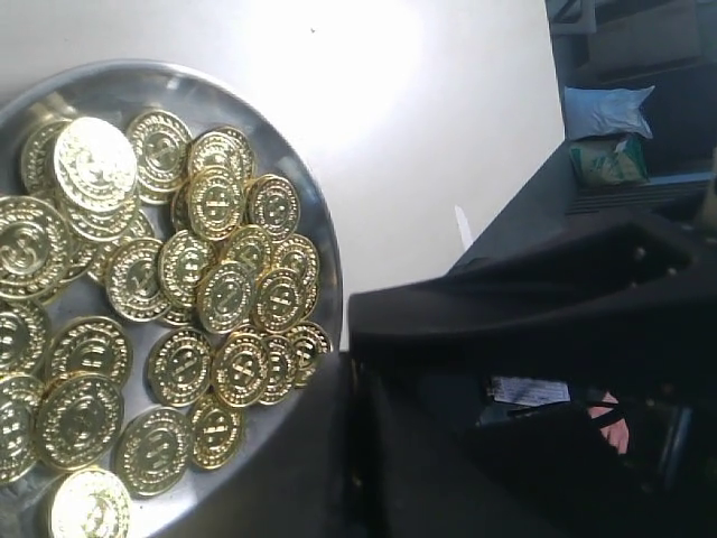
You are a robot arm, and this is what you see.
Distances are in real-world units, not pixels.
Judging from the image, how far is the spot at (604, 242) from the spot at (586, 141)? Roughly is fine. 319cm.
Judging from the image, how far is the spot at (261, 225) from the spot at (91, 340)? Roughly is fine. 10cm.
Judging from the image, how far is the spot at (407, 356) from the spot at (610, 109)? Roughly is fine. 321cm.
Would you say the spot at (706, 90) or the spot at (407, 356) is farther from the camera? The spot at (706, 90).
